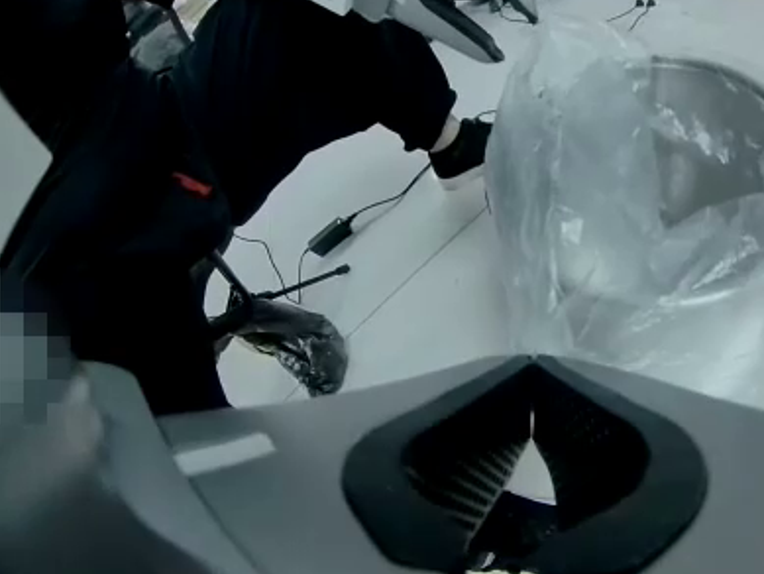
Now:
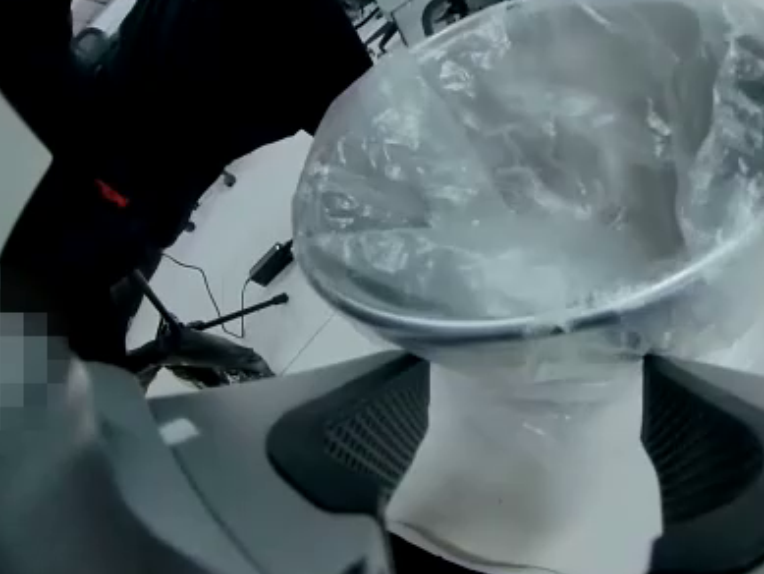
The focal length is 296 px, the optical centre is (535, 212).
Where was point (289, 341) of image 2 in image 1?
[352, 308]
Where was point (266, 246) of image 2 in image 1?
[326, 220]
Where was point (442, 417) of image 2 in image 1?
hidden
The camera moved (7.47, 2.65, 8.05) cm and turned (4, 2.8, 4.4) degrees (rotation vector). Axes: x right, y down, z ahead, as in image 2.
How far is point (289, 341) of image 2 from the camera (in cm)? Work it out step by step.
In image 1: (352, 308)
Lens distortion: too large to triangulate
Estimated depth ≈ 44.9 cm
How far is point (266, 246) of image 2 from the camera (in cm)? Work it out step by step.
In image 1: (326, 220)
Lens distortion: too large to triangulate
Estimated depth ≈ 66.7 cm
